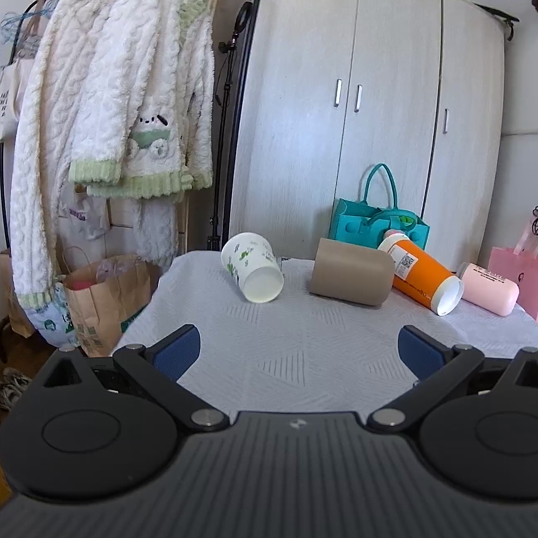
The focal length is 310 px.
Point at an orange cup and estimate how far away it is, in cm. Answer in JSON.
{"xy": [425, 275], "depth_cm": 40.5}
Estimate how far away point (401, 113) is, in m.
0.953
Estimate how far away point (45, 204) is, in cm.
60.3
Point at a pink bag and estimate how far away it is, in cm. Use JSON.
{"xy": [528, 277], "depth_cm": 79.0}
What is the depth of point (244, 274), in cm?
35.6
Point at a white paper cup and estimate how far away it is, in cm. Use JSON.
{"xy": [253, 272], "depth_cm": 35.2}
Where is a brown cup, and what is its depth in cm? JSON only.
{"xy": [350, 277], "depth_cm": 38.0}
